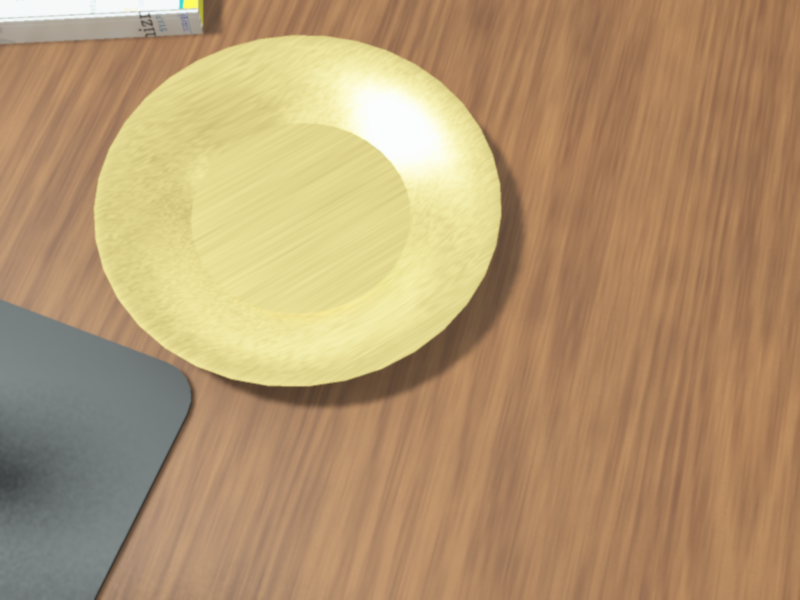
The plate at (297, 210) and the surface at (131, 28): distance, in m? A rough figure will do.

0.11m

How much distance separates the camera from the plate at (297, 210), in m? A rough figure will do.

0.38m

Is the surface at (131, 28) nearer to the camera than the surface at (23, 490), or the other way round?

The surface at (23, 490)

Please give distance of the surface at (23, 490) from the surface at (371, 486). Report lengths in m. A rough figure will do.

0.11m

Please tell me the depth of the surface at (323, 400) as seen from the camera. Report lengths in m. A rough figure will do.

0.35m

